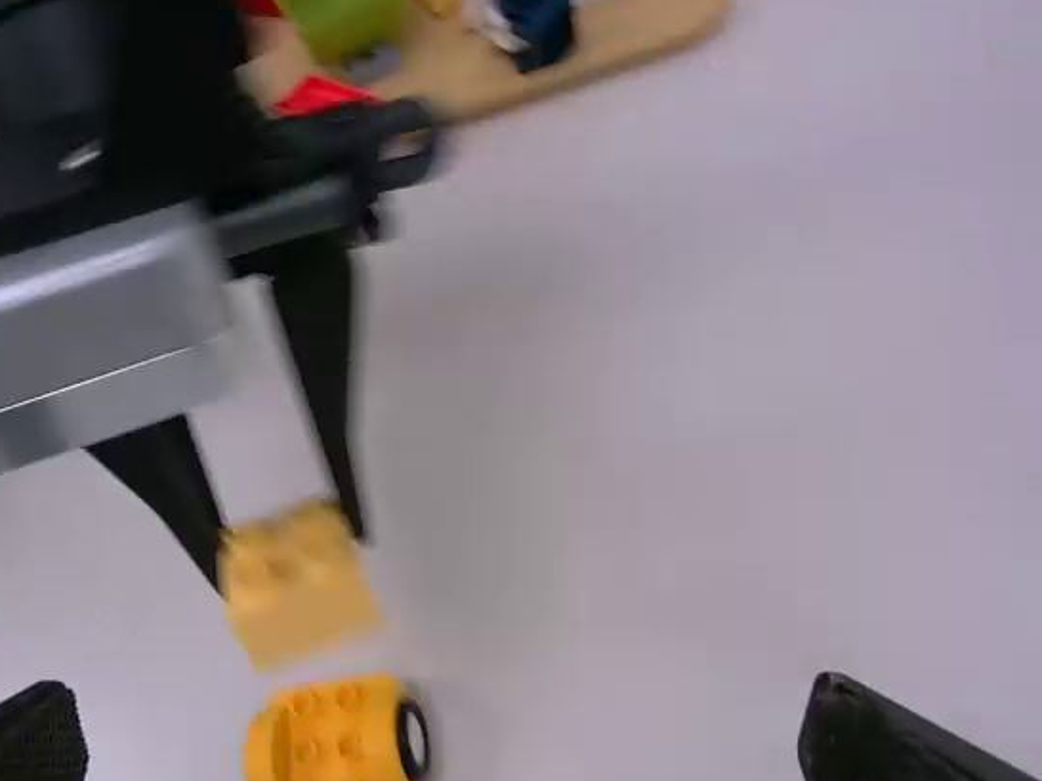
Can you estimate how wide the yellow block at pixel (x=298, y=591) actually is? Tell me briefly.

Just about 3.1 centimetres.

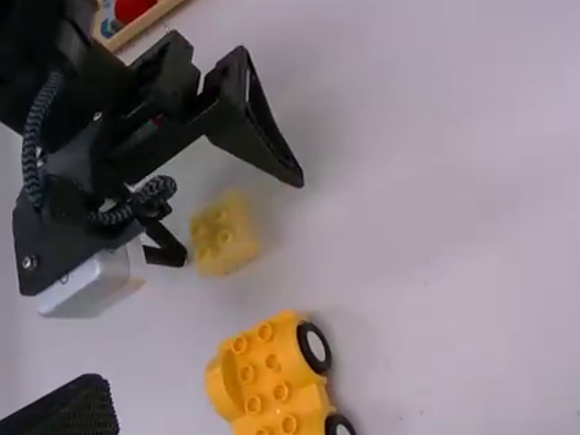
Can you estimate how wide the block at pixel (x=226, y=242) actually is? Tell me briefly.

Just about 3.8 centimetres.

